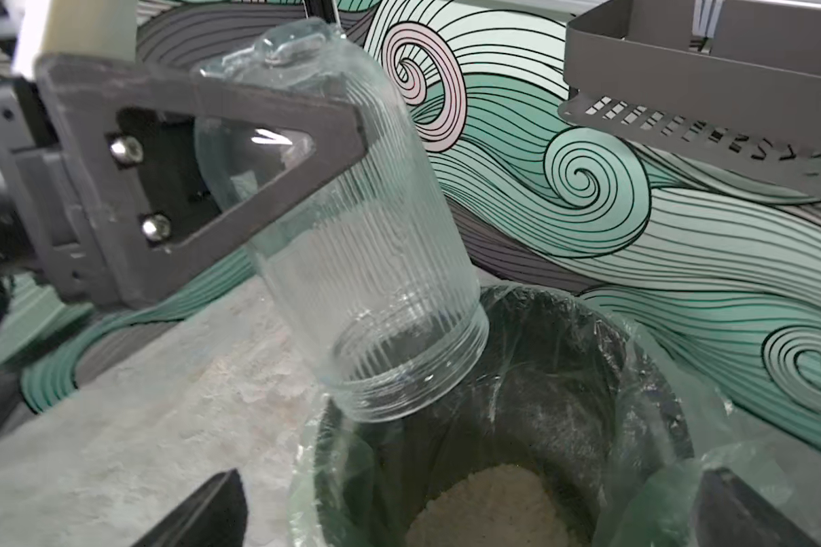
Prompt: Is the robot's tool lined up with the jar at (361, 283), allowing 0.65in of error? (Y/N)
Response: N

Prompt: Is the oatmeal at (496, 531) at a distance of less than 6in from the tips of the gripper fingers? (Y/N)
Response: N

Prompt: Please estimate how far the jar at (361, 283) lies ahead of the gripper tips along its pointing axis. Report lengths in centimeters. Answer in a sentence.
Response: In the gripper's forward direction, the gap from the tips to the jar at (361, 283) measures 8.0cm.

